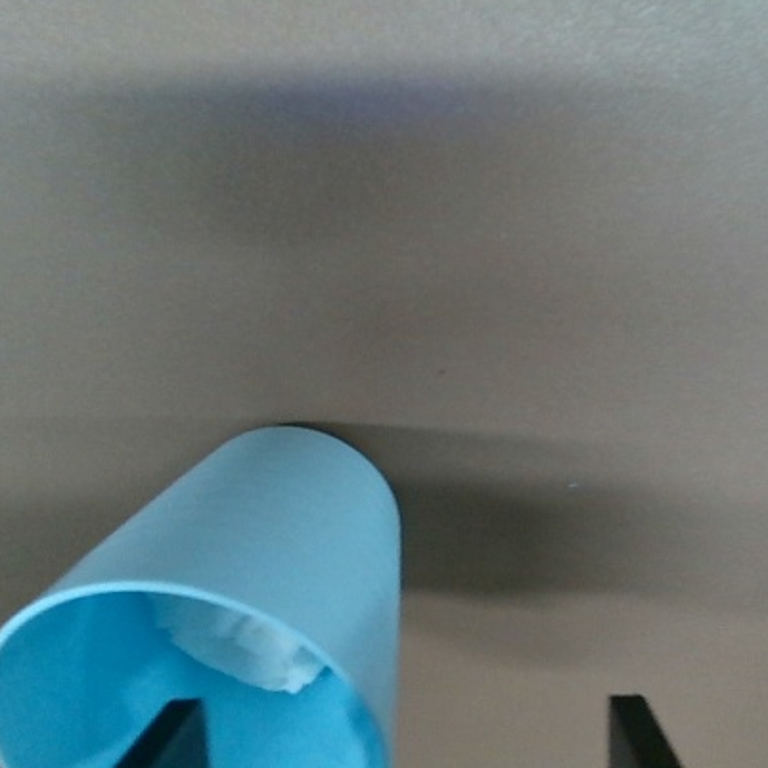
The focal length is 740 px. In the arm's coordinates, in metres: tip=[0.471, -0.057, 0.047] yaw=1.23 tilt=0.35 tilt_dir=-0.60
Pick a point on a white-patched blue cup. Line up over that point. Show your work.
White-patched blue cup: pixel (269, 548)
Where the gripper would land: (409, 711)
Offset right in the image ≈ -0.023 m
Offset up in the image ≈ 0.047 m
Image right, in the arm's axes = (cos(yaw), sin(yaw)) = (cos(1.23), sin(1.23)) = (0.334, 0.942)
Image up, in the arm's axes = (-sin(yaw), cos(yaw)) = (-0.942, 0.334)
Move = offset right × image right + offset up × image up = -0.023 × (0.334, 0.942) + 0.047 × (-0.942, 0.334) = (-0.052, -0.006) m
Goal = tip + move = (0.471, -0.057) + (-0.052, -0.006) = (0.419, -0.063) m
Distance to move = √((-0.052)² + (-0.006)²) = 0.052 m
Lined up already (within 0.02 m)? 0.052 ≥ 0.02, so no
